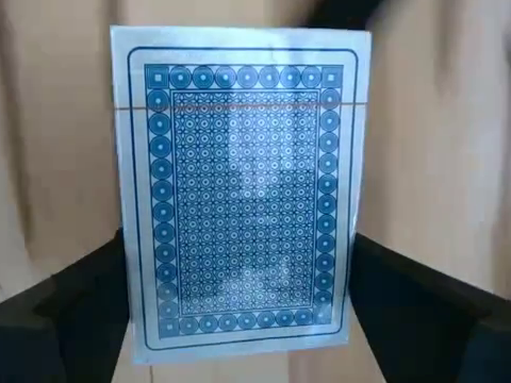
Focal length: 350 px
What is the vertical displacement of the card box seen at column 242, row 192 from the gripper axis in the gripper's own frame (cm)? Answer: 2.5 cm up
